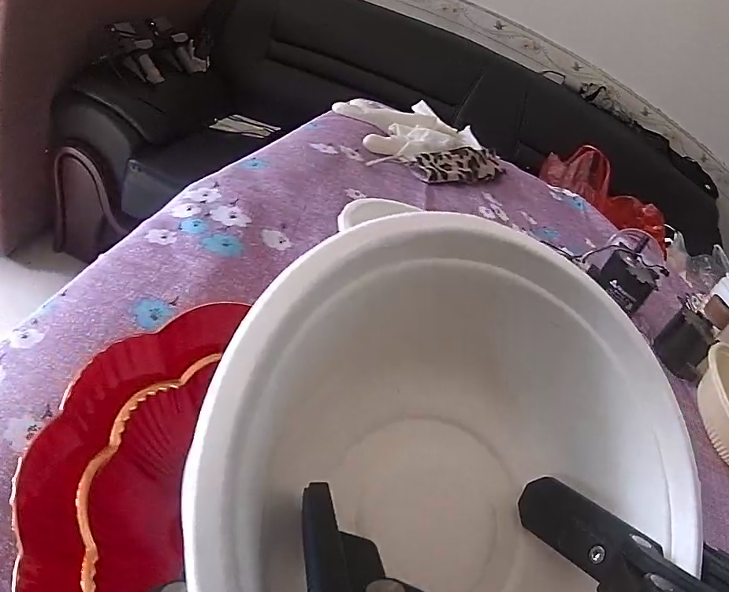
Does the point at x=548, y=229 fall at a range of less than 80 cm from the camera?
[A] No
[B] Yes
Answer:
B
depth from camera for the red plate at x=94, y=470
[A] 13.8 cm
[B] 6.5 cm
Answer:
A
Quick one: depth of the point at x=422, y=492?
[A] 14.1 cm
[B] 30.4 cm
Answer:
A
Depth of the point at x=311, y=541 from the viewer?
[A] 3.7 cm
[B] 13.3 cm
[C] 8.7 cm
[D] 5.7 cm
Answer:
C
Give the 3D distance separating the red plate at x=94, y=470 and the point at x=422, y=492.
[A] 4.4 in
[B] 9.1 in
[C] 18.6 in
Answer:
A
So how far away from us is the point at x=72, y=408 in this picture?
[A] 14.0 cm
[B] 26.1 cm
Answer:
A
